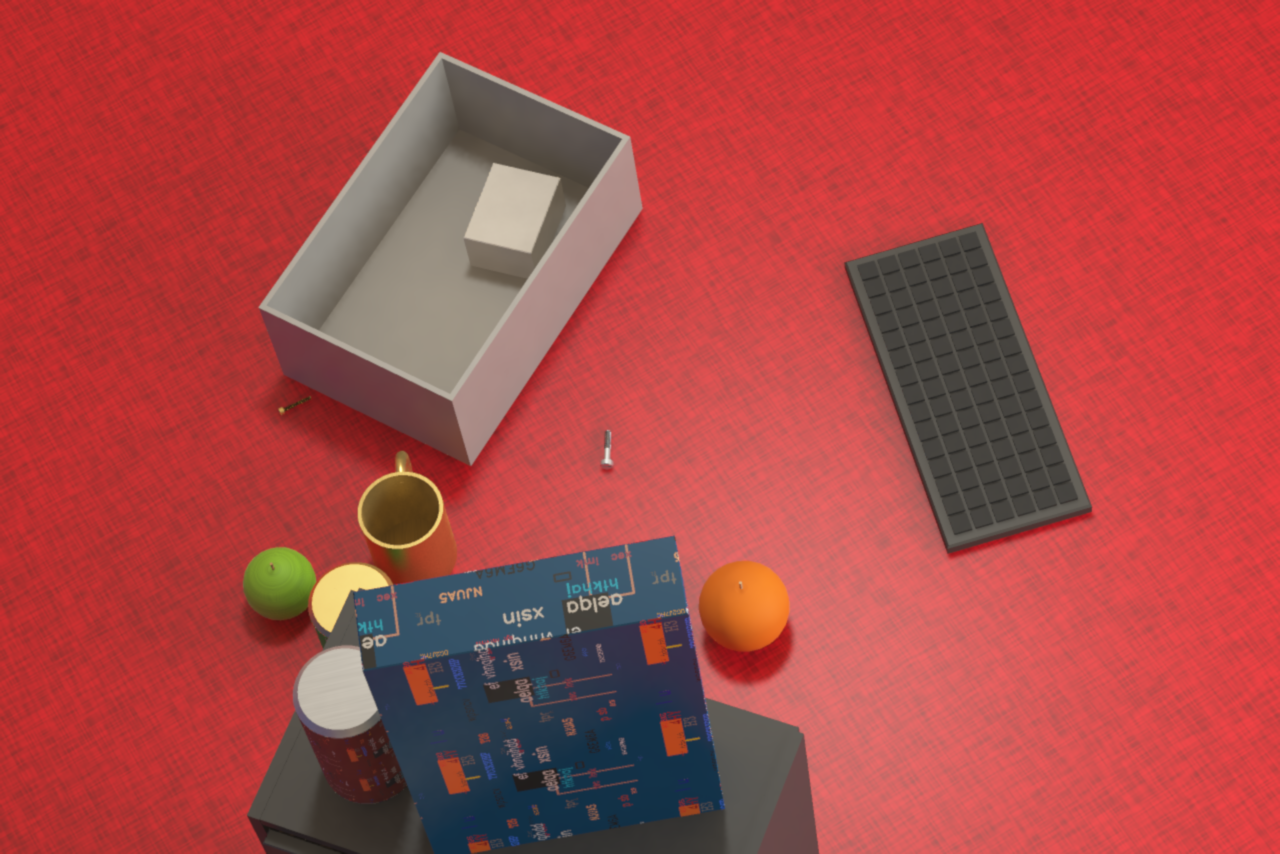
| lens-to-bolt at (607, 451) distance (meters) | 3.05 |
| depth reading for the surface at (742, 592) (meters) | 2.90 |
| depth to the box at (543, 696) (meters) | 2.13 |
